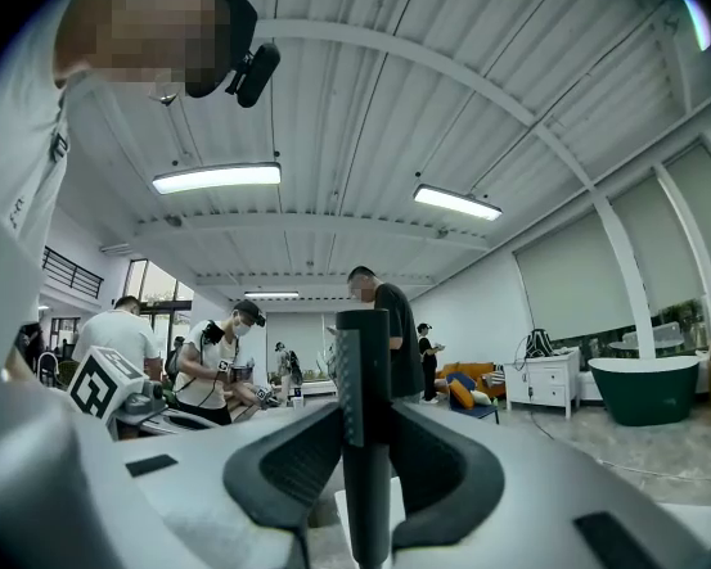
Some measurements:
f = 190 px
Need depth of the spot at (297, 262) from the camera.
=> 3.4 m
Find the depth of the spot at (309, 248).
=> 3.0 m
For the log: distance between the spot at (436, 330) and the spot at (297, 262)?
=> 3.5 m
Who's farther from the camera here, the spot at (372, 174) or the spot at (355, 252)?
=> The spot at (355, 252)
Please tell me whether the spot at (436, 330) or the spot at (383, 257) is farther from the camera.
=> The spot at (436, 330)
